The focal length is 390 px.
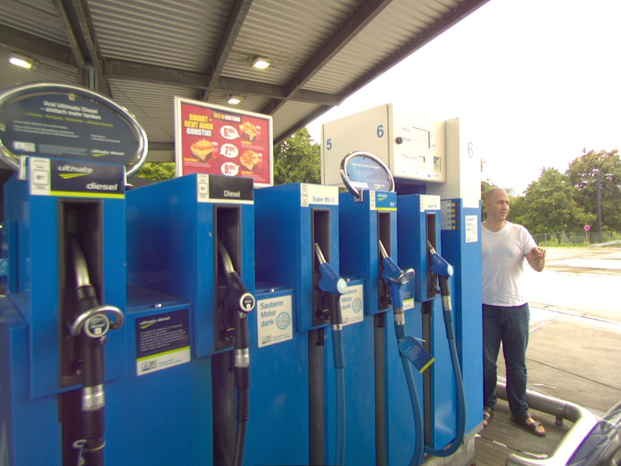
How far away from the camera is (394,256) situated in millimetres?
22033

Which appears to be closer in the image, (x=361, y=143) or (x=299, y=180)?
(x=299, y=180)

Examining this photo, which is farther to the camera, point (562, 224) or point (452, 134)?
point (562, 224)

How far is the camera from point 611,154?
5222cm

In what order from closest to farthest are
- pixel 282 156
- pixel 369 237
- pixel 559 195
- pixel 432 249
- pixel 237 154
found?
pixel 237 154
pixel 282 156
pixel 369 237
pixel 432 249
pixel 559 195

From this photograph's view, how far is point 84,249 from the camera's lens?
1.39m

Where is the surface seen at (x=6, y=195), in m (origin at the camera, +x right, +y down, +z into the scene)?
(-1.49, -0.18, 1.85)

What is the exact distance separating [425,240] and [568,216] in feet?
185

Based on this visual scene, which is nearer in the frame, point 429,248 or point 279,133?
point 279,133

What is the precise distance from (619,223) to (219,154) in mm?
62148

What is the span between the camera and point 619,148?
2036 inches

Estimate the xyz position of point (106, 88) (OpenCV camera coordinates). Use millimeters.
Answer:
(-540, -368, 1004)

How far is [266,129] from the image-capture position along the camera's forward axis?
1536 mm

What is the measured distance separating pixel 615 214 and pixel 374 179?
60165 millimetres

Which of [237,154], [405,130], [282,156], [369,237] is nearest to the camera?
[237,154]

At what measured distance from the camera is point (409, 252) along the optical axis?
25.9m

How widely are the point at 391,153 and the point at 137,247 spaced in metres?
1.47

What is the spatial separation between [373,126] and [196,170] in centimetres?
99

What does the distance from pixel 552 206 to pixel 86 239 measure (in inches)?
2258

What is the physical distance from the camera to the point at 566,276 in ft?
41.7

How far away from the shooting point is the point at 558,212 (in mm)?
48825

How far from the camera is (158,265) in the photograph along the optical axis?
2349 mm

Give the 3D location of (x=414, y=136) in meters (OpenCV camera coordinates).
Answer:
(0.56, -0.50, 2.08)
